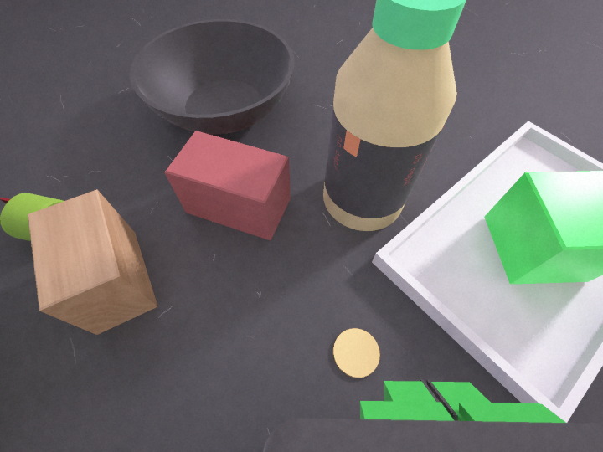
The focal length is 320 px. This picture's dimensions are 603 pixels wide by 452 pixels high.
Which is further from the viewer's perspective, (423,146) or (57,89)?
(57,89)

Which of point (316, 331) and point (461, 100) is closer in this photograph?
point (316, 331)

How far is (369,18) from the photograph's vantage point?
332 millimetres

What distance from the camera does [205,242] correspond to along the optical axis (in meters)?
0.199

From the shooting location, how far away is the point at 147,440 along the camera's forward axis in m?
0.147

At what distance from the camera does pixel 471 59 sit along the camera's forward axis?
297 millimetres

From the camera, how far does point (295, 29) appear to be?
1.051 ft

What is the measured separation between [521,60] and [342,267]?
271 mm

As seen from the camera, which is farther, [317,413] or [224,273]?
[224,273]

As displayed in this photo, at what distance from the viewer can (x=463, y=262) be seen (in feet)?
0.622

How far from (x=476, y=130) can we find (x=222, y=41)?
0.214 metres

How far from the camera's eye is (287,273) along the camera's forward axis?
0.189 meters

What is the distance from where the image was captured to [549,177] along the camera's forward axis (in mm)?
165

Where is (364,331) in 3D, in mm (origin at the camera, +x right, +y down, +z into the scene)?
(33, 55, 170)

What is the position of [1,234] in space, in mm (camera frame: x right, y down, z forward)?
(-185, 5, 200)

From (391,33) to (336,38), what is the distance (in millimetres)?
229

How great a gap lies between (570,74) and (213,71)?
0.312 metres
